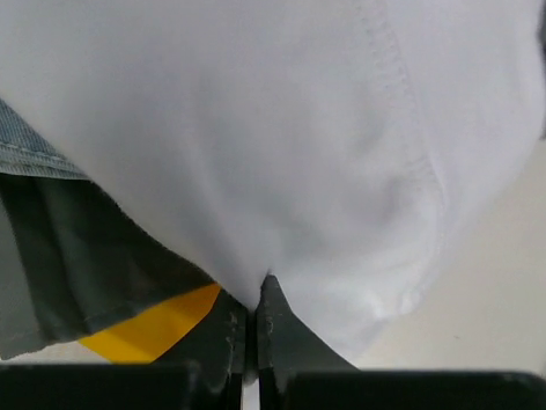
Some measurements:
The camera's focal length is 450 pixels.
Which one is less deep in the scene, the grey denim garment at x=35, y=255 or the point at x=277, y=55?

The point at x=277, y=55, I think.

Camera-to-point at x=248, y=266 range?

Around 14.3 centimetres.

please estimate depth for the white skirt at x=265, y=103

It's roughly 13.5 centimetres from the lens.

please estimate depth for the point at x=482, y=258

Estimated at 28.1 centimetres.

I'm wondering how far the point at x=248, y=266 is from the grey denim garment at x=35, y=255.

~8.1 centimetres

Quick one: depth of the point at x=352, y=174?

Roughly 14.7 centimetres.

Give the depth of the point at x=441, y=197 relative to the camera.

15.9 centimetres, roughly.

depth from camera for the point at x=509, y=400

It's about 3.2 centimetres away.

